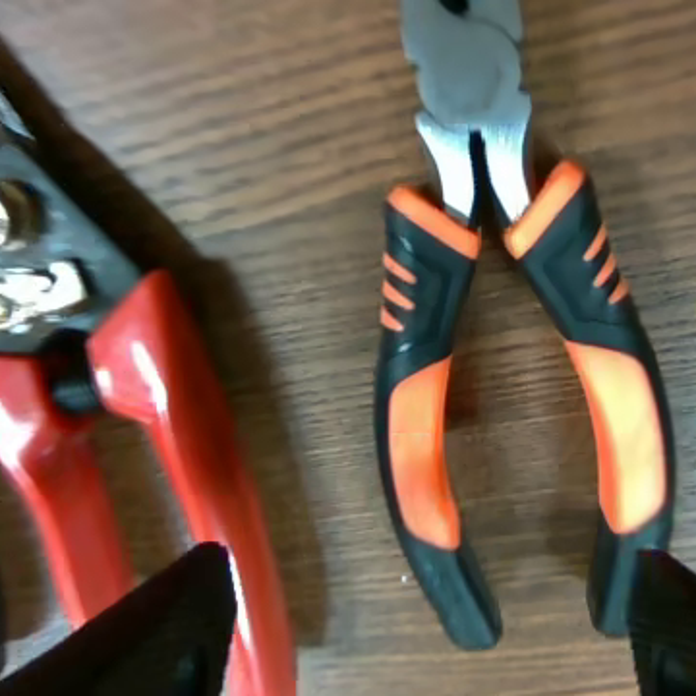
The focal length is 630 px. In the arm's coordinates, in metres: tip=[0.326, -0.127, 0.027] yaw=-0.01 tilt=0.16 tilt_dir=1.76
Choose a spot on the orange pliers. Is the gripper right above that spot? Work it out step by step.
Orange pliers: pixel (422, 406)
Where the gripper would land: (432, 507)
Gap right in the picture ≈ -0.001 m
Gap up in the picture ≈ 0.019 m
Picture right, in the arm's axes = (cos(yaw), sin(yaw)) = (cos(-0.01), sin(-0.01)) = (1.000, -0.010)
Picture up, in the arm's axes = (-sin(yaw), cos(yaw)) = (0.010, 1.000)
Move = gap right × picture right + gap up × picture up = -0.001 × (1.000, -0.010) + 0.019 × (0.010, 1.000) = (-0.001, 0.019) m
Goal = tip + move = (0.326, -0.127) + (-0.001, 0.019) = (0.325, -0.108) m
Length of the move = √((-0.001)² + 0.019²) = 0.019 m
Lined up (within 0.02 m)? 0.019 < 0.02, so yes
